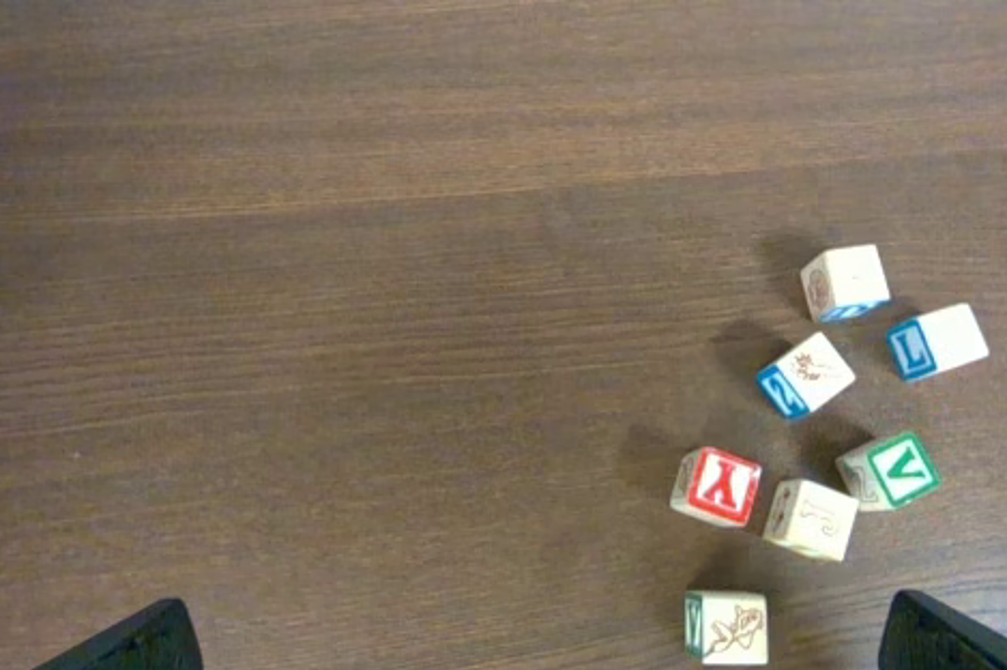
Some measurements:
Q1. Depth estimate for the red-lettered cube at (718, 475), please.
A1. 331 millimeters

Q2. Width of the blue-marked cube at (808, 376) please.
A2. 40 millimeters

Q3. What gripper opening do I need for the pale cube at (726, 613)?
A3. 37 millimeters

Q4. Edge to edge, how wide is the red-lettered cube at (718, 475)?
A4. 36 millimeters

